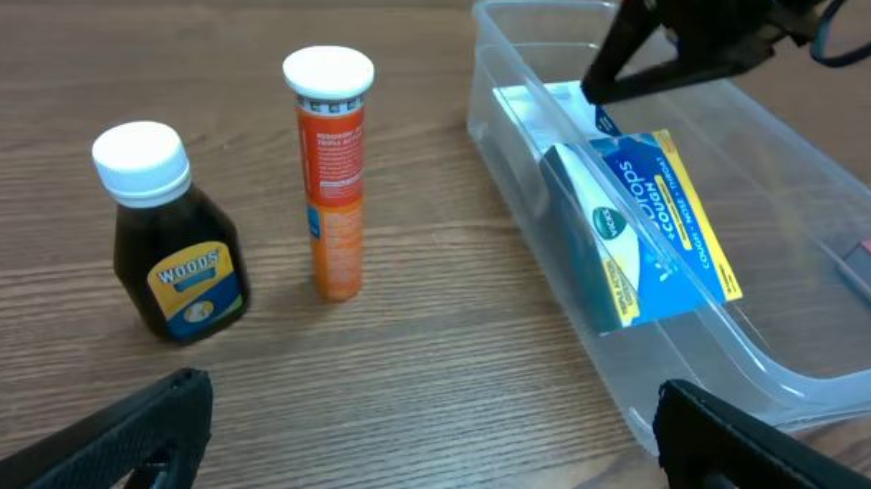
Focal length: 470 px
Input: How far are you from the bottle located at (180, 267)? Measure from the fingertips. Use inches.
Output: roughly 5.9 in
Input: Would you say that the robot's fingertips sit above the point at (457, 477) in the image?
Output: yes
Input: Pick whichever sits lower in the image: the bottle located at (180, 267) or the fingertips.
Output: the fingertips
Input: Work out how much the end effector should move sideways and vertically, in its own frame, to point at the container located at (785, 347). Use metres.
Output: right: 0.212 m and down: 0.111 m
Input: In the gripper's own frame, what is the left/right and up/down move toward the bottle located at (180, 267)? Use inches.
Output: left: 4.2 in and down: 1.1 in
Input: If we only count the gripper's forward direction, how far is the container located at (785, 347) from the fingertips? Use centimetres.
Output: roughly 14.8 cm
